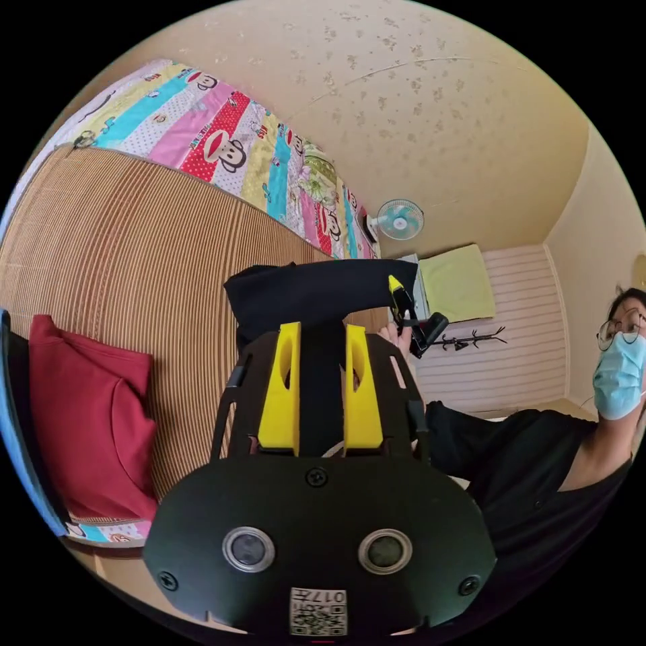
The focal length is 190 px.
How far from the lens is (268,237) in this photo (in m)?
0.59

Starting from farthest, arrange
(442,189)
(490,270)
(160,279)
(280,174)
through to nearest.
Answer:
(490,270) > (442,189) > (280,174) > (160,279)

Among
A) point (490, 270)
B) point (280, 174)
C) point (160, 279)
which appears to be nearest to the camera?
point (160, 279)

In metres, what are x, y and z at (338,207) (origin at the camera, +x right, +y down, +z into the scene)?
(0.091, -0.802, 1.088)

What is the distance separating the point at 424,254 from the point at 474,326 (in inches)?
47.13

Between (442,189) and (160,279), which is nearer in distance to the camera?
(160,279)

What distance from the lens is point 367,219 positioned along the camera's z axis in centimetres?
144.7

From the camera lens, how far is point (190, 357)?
356 millimetres

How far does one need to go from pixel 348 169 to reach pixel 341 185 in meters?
0.14

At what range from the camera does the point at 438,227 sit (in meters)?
1.71

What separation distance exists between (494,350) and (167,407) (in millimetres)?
3097

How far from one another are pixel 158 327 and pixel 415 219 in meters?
1.64

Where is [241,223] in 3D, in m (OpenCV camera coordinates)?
(-0.258, -0.329, 0.498)

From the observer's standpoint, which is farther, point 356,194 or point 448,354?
point 448,354

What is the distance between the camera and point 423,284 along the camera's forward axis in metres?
2.27

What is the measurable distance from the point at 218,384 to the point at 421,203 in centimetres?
200.8

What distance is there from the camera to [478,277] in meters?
1.91

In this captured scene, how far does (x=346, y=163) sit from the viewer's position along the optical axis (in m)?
1.03

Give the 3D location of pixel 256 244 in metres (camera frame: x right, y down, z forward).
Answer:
(-0.219, -0.272, 0.545)

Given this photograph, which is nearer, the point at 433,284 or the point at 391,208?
the point at 391,208

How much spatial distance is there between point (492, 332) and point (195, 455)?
3.03m

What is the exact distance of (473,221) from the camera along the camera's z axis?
4.899 ft

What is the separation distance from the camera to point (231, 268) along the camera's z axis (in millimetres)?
466
